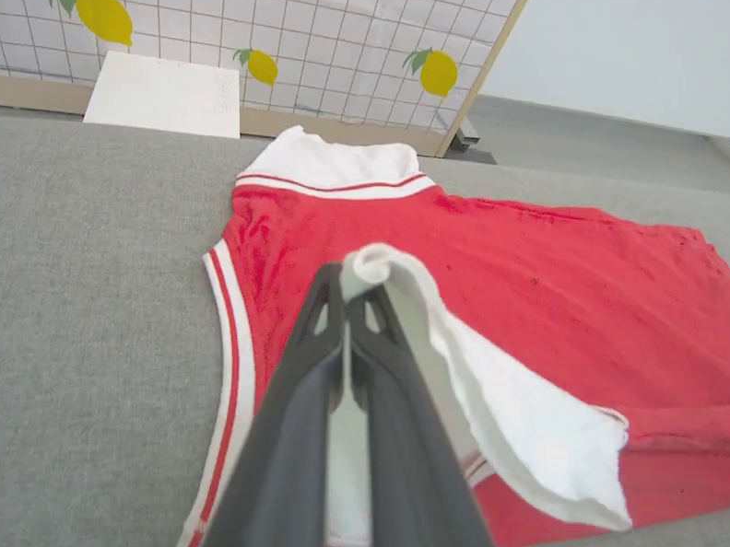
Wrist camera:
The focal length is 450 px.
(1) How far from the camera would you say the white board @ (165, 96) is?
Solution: 0.687 m
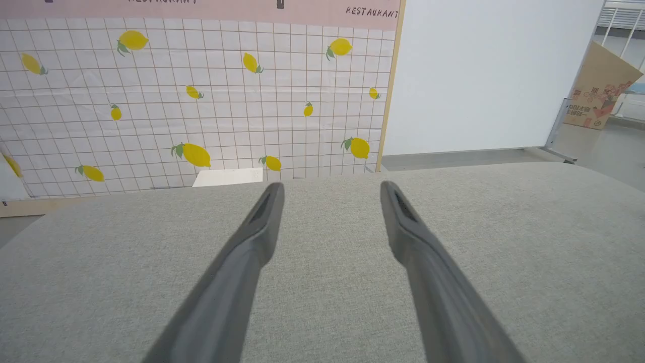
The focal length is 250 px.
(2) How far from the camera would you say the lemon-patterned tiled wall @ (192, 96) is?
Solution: 0.765 m
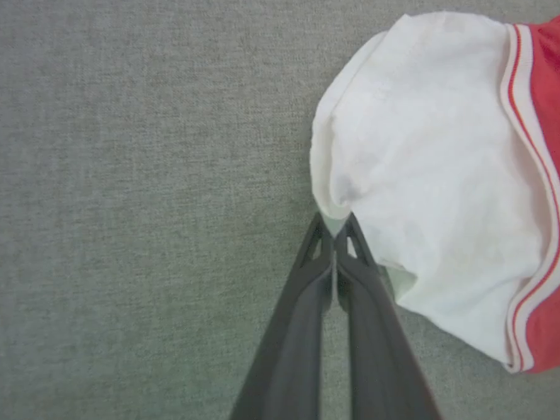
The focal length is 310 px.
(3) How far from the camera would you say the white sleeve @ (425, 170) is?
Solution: 0.126 m
